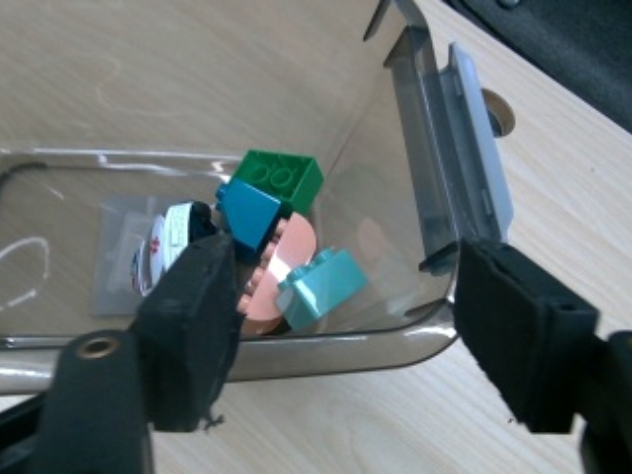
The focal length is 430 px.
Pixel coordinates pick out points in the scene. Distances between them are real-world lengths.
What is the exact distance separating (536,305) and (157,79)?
275mm

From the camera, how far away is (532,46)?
56.73 inches

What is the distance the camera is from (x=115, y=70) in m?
0.280

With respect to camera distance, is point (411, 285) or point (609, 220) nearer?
point (411, 285)

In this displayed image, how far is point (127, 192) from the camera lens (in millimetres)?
251

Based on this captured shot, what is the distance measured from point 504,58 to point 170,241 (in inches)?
13.55

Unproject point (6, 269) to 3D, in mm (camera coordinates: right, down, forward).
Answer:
(-163, 17, 221)

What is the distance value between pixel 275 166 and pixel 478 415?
0.187 meters

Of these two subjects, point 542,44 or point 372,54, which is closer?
point 372,54

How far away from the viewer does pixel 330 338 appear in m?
0.114

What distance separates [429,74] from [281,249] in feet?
0.354

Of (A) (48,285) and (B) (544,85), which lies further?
(B) (544,85)

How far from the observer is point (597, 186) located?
1.127ft

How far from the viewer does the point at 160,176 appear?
0.852ft

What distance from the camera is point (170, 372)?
6.9 centimetres

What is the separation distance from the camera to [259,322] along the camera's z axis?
0.208 m

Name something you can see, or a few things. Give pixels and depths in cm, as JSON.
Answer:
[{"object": "turquoise brick", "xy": [322, 285], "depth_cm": 18.9}, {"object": "green brick", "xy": [277, 176], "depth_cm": 24.7}, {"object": "blue brick", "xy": [249, 212], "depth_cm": 22.6}]

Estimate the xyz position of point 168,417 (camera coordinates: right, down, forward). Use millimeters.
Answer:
(-25, 30, 71)
